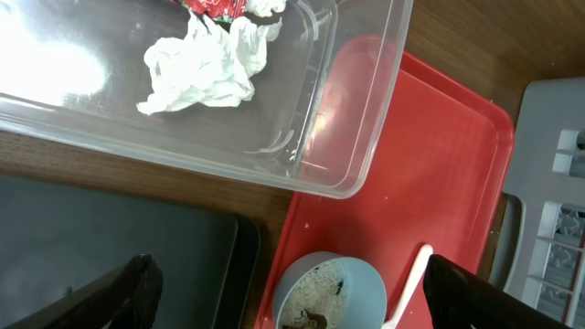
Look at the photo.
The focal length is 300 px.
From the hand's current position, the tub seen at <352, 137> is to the right.
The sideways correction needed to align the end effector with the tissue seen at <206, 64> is 64 mm left.
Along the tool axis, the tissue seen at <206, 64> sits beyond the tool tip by 155 mm.
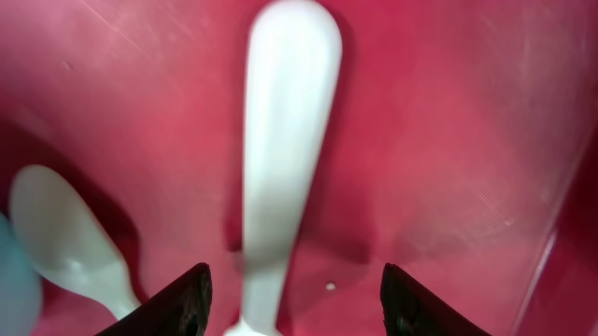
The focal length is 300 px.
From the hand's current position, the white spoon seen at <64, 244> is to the left.
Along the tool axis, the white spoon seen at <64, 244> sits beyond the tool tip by 10 mm.
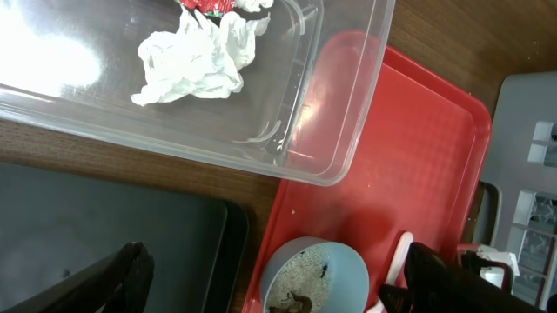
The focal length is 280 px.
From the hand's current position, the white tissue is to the left.
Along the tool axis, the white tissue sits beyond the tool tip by 154 mm.
